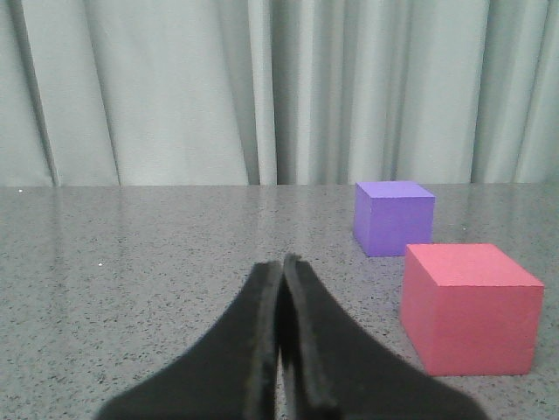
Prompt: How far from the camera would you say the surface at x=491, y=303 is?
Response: Approximately 23.9 centimetres

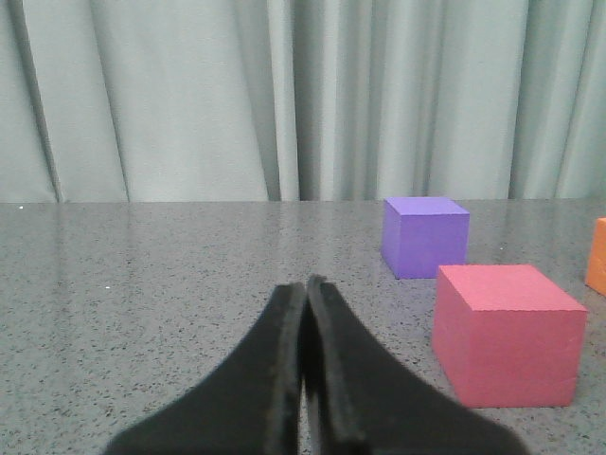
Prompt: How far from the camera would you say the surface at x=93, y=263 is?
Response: Approximately 44.5 centimetres

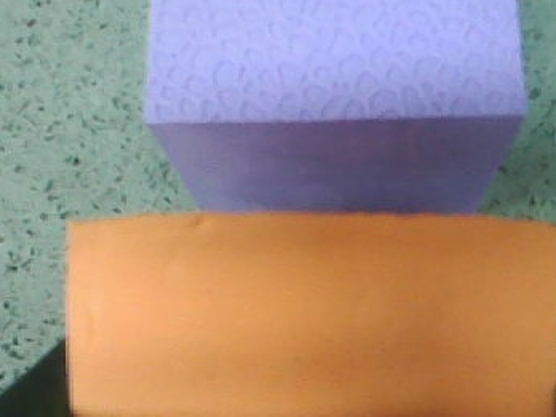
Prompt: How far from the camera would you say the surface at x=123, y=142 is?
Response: Approximately 18.7 centimetres

